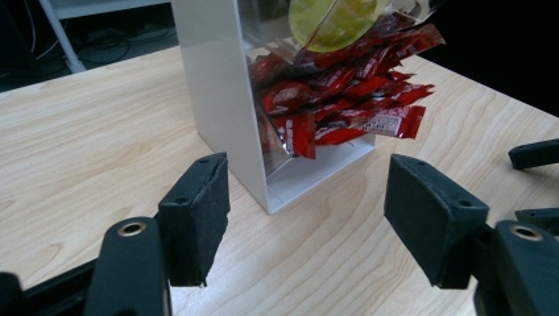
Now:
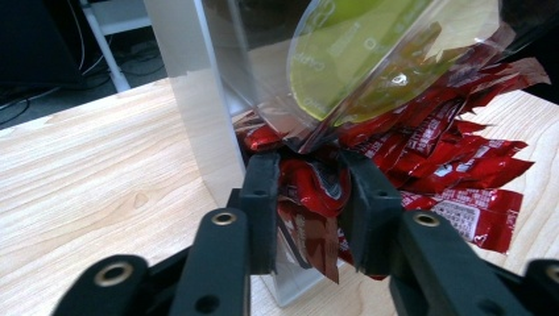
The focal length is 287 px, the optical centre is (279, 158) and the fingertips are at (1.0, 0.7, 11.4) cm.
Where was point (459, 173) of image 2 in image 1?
[390, 98]
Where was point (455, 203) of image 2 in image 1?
[387, 116]
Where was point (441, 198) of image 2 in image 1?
[378, 112]
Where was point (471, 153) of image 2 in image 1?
[398, 89]
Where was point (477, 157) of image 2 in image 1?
[403, 92]
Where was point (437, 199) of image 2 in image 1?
[376, 114]
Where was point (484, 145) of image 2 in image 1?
[407, 85]
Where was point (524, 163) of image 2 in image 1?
[428, 93]
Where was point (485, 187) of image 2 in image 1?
[405, 105]
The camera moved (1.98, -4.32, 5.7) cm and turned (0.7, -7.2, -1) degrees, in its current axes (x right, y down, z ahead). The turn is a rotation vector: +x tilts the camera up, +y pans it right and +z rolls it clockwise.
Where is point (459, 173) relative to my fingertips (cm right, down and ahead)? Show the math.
In image 1: (390, 98)
Lens distortion: small
Corrected for the turn = (390, 98) rotated by (-0.7, 7.2, 1) degrees = (435, 101)
Parallax in y = 101 - 173 = -72 px
Pixels from centre = 101 - 158 = -57 px
Depth = (focal length * move down - pixels from centre * move ahead) / parallax = (287 * (-4.32) - (-57) * 5.7) / (-72) = (-1239.84 - (-324.9)) / (-72) = -914.94 / (-72) = 12.7 cm
Right of the camera = (x - centre x) * depth / focal length = (459 - 279) * 12.7 / 287 = 8.0 cm
Down from the camera = (y - centre y) * depth / focal length = (173 - 158) * 12.7 / 287 = 0.7 cm
Offset = (right, down, depth) - fingertips = (8.0, 0.7, 12.7) - (1.0, 0.7, 11.4) = (7.0, 0.0, 1.3) cm
Would the fingertips close on that exact spot? no
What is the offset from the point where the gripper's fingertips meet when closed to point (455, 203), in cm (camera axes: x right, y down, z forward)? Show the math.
In image 1: (387, 116)
Lens distortion: small
Corrected for the turn = (387, 116) rotated by (-0.7, 7.2, 1) degrees = (431, 120)
Parallax in y = 120 - 203 = -83 px
Pixels from centre = 120 - 158 = -38 px
Depth = (focal length * move down - pixels from centre * move ahead) / parallax = (287 * (-4.32) - (-38) * 5.7) / (-83) = (-1239.84 - (-216.6)) / (-83) = -1023.24 / (-83) = 12.3 cm
Right of the camera = (x - centre x) * depth / focal length = (455 - 279) * 12.3 / 287 = 7.5 cm
Down from the camera = (y - centre y) * depth / focal length = (203 - 158) * 12.3 / 287 = 1.9 cm
Offset = (right, down, depth) - fingertips = (7.5, 1.9, 12.3) - (1.0, 0.7, 11.4) = (6.5, 1.2, 0.9) cm
Would the fingertips close on that exact spot? no
